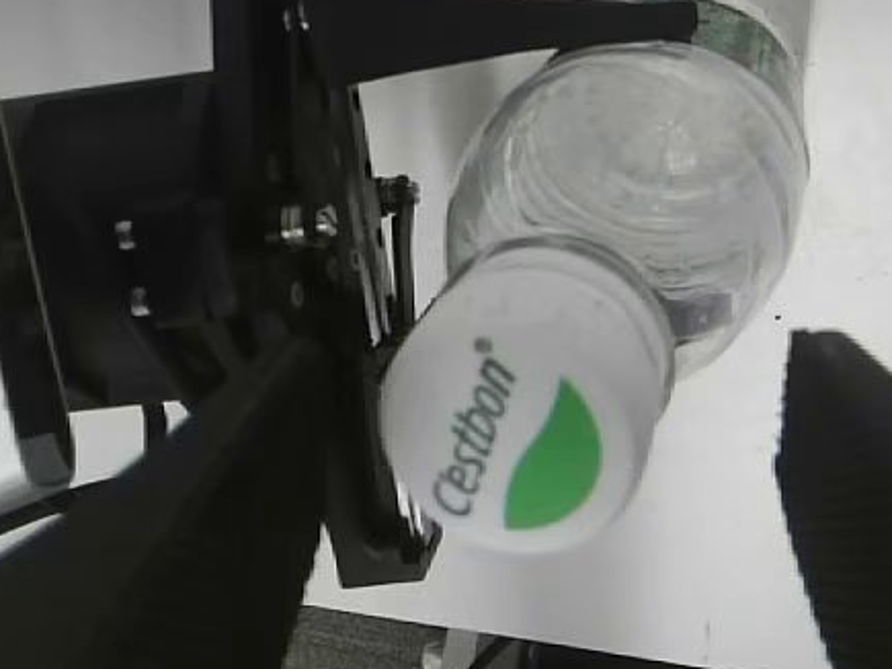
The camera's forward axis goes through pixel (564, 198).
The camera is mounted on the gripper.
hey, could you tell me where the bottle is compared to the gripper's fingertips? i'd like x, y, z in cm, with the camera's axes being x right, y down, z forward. (1.0, -2.2, 3.4)
